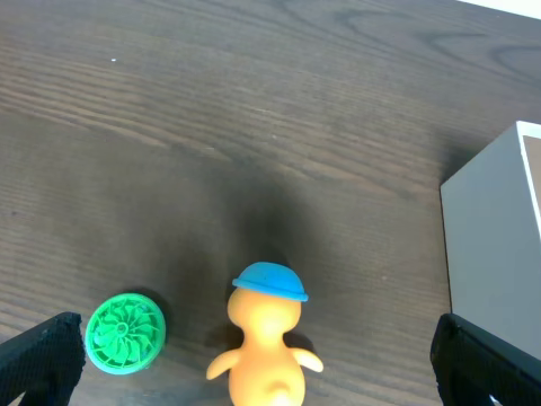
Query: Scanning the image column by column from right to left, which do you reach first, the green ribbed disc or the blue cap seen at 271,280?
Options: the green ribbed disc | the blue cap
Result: the blue cap
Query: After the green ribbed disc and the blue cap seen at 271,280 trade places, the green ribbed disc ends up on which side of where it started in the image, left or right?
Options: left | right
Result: right
